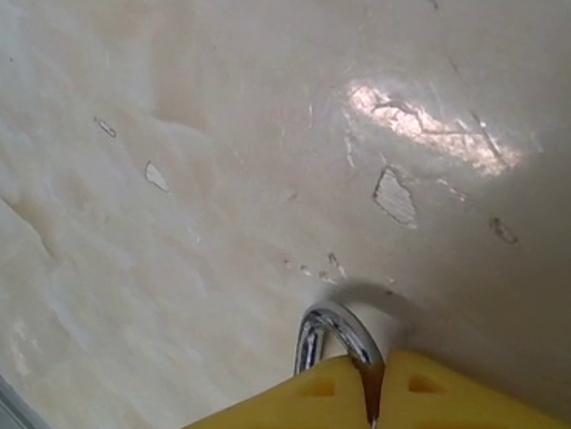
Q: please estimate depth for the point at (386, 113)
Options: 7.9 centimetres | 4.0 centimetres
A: 7.9 centimetres
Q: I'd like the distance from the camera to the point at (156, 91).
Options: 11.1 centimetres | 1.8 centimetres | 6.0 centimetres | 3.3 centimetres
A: 11.1 centimetres
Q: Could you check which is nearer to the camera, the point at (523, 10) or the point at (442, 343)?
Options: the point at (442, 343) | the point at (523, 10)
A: the point at (523, 10)
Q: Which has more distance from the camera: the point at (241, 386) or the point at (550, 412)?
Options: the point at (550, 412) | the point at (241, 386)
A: the point at (241, 386)
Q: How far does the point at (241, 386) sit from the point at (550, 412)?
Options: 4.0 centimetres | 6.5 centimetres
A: 6.5 centimetres
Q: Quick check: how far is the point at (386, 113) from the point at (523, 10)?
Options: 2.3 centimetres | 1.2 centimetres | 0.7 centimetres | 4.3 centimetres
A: 2.3 centimetres
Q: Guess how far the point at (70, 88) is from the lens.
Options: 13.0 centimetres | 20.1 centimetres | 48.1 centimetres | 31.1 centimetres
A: 13.0 centimetres
